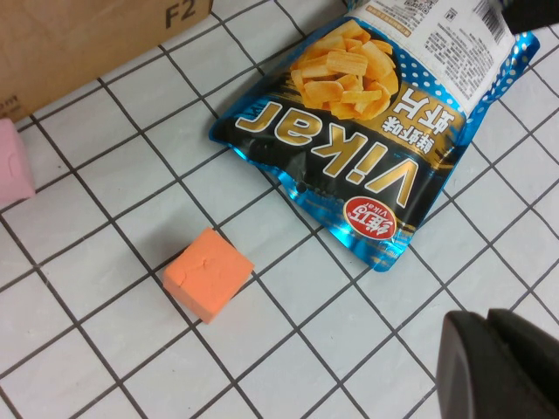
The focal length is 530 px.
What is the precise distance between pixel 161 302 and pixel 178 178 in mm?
78

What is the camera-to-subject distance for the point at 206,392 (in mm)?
287

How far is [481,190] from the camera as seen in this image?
1.193 ft

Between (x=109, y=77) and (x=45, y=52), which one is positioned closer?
(x=45, y=52)

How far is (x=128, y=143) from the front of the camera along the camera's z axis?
329 millimetres

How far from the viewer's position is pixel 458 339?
3.97 inches

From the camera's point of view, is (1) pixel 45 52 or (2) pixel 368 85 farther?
(2) pixel 368 85

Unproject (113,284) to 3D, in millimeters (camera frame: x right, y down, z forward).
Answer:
(-92, 38, 298)

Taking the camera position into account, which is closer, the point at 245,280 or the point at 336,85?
the point at 245,280

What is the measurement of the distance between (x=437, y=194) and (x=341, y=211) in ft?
0.224

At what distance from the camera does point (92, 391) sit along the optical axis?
277 millimetres

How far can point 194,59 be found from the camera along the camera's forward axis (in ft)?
1.177

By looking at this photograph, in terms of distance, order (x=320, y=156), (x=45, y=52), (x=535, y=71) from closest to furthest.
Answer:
(x=45, y=52) < (x=320, y=156) < (x=535, y=71)

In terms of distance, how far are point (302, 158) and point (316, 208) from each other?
0.104 ft

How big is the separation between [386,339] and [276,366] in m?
0.069

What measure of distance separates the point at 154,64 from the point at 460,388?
31.0cm

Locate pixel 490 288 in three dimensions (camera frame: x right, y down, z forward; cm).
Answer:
(13.6, 4.6, 33.9)

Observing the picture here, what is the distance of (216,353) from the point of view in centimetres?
29.5

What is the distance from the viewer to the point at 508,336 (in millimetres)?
98

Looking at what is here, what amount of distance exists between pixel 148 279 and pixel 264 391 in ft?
0.297

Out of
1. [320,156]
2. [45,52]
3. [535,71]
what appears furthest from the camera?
[535,71]

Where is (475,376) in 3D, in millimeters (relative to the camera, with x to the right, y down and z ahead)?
(32, 26, 86)

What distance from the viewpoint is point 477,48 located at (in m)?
0.358
